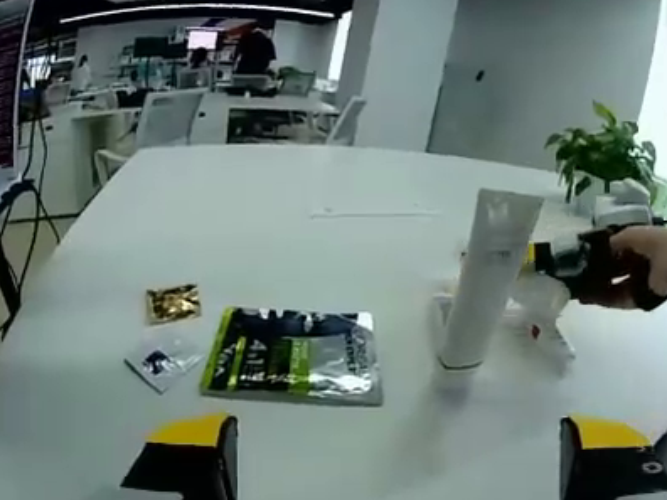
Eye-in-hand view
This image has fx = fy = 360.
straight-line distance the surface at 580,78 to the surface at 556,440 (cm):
304.8
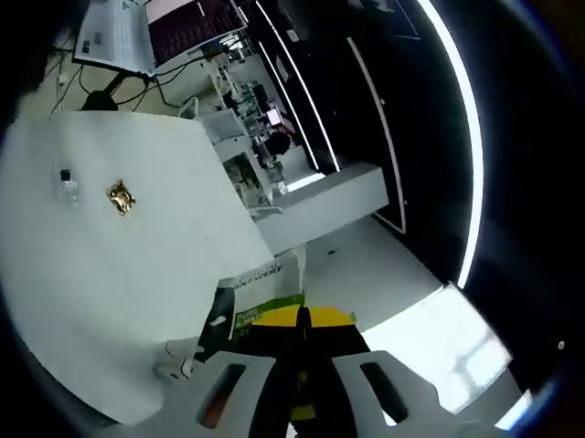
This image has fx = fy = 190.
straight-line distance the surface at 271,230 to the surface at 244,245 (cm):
259.1
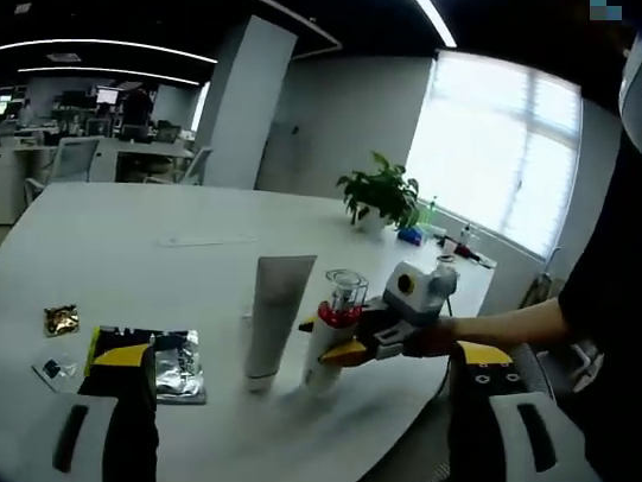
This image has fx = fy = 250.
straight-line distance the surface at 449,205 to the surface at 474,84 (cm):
136.1
